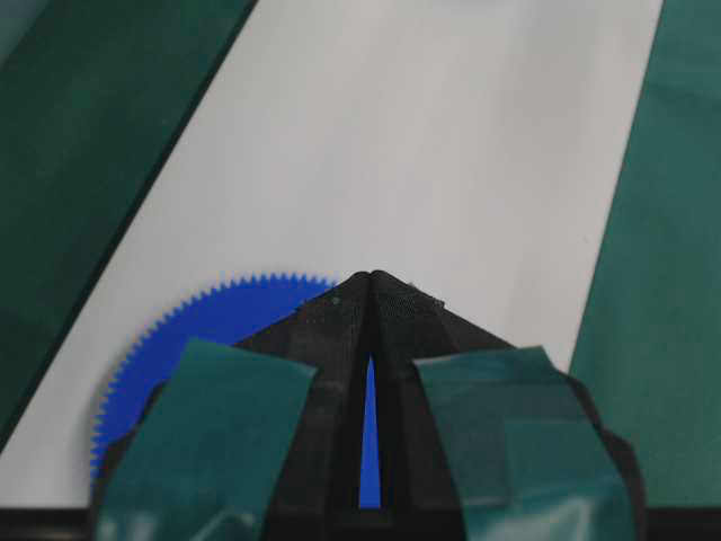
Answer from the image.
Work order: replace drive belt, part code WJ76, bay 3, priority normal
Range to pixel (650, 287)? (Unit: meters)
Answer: 0.339 m
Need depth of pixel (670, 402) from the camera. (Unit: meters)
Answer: 0.316 m
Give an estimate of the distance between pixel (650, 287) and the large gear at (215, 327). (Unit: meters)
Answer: 0.204 m
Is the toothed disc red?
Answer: No, it's blue
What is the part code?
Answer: The part code is WJ76.
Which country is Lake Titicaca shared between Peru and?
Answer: Bolivia
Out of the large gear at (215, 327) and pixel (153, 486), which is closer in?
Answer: pixel (153, 486)
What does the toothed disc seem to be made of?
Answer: It seems to be made of plastic.
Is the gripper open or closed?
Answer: Closed
